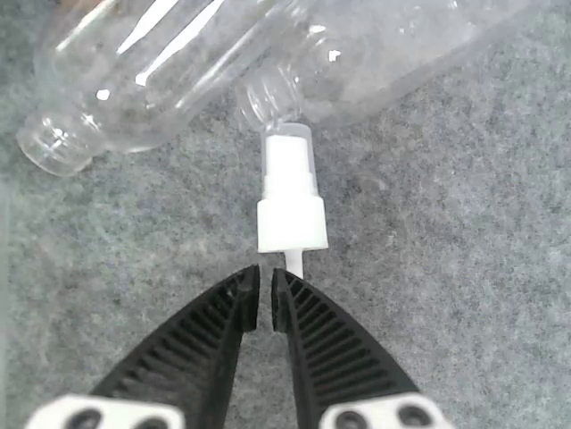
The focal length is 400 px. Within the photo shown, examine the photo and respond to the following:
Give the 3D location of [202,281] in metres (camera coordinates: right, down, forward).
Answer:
(-0.033, 0.024, 0.144)

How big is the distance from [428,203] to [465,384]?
77 millimetres

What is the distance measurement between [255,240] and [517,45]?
152mm

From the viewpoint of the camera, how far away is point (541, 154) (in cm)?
18.7

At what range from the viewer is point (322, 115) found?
16.0 centimetres

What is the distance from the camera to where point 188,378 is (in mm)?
87

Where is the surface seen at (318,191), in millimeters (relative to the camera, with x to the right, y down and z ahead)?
(10, -9, 158)

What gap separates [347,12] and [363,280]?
0.109 meters

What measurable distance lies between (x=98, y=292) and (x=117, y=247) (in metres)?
0.016

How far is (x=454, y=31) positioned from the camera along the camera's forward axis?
179mm

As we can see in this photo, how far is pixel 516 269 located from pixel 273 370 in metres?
0.116

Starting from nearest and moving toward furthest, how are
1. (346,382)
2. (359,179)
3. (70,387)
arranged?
1. (346,382)
2. (70,387)
3. (359,179)

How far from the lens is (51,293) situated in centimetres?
13.2

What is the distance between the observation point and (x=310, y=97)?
0.160 meters

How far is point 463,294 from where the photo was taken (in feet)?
0.564

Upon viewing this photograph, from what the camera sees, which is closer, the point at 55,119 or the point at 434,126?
the point at 55,119

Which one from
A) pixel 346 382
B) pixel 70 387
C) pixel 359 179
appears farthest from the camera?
pixel 359 179

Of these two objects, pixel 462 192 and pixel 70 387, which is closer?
pixel 70 387

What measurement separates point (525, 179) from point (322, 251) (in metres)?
0.103

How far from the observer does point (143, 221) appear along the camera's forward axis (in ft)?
0.462

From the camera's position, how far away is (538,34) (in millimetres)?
191

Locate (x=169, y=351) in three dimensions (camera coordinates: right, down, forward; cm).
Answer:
(-2.9, 3.1, 9.3)

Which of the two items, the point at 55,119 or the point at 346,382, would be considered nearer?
the point at 346,382
